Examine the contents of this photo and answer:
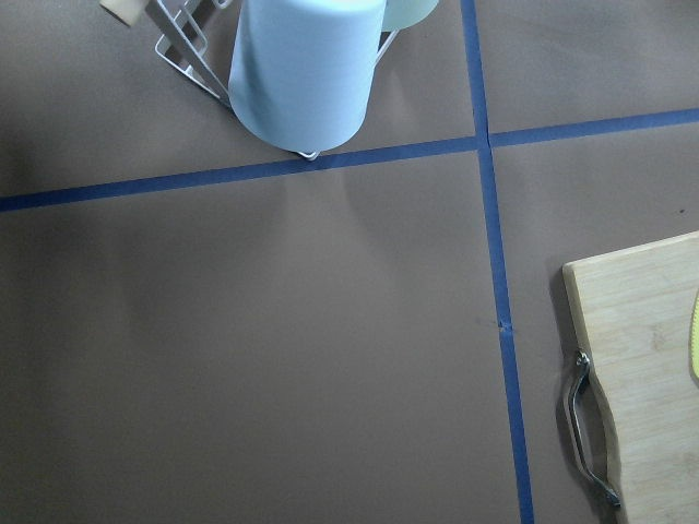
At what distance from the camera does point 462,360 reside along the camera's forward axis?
1.187ft

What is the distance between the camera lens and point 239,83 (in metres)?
0.24

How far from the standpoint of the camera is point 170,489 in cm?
35.9

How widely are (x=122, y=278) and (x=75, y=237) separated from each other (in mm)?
44

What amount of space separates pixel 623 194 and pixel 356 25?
0.816ft

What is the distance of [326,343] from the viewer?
360 millimetres

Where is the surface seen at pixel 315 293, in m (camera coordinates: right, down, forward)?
(-0.025, 0.020, 0.359)

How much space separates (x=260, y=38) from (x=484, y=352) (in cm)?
25.4

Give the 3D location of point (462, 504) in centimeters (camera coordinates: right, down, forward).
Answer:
(8.1, 17.2, 36.4)

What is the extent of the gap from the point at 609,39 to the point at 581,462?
301 mm

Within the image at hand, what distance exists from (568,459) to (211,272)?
0.29 meters

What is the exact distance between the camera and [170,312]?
357 mm

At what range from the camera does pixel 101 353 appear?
35.6 cm

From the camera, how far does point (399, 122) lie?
0.36 m

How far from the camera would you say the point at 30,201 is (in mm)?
353

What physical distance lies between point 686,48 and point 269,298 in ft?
1.13

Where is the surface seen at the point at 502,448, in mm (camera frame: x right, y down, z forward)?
(109, 131, 364)

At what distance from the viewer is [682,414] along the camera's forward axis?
350mm
